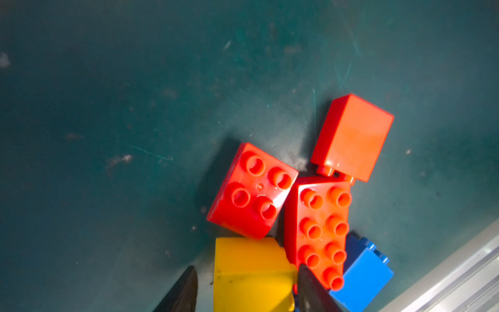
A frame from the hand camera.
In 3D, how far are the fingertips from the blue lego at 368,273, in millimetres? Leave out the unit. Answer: 86
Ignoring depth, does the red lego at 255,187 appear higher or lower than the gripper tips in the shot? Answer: higher
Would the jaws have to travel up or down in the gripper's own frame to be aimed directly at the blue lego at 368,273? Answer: down
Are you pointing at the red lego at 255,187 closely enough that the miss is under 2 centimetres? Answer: no
